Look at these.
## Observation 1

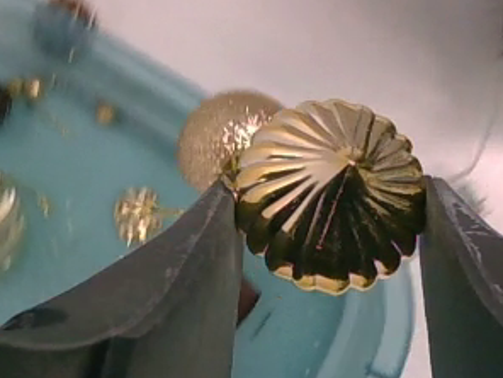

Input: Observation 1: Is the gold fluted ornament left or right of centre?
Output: right
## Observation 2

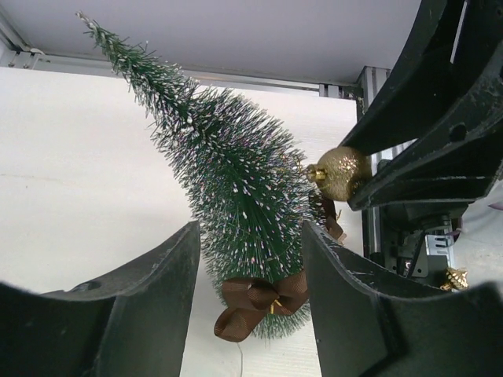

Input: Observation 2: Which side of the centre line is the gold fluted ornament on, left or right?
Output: right
